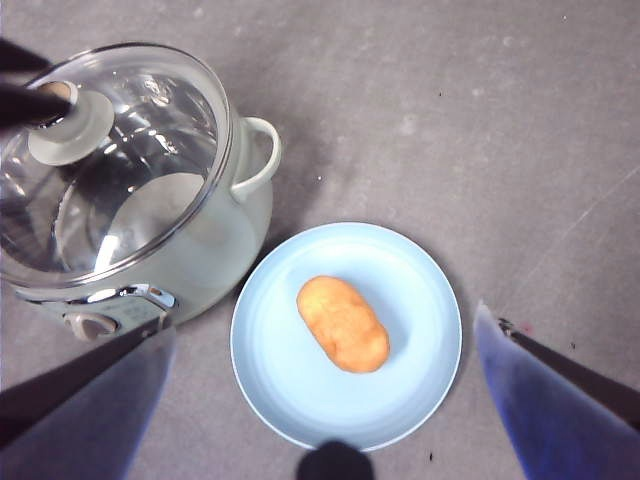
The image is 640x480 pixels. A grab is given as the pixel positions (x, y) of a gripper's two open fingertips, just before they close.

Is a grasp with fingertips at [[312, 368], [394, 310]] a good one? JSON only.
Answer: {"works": true}

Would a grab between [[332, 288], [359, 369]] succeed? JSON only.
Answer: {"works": false, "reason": "too_narrow"}

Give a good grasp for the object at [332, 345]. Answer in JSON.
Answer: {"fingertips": [[310, 354], [379, 300]]}

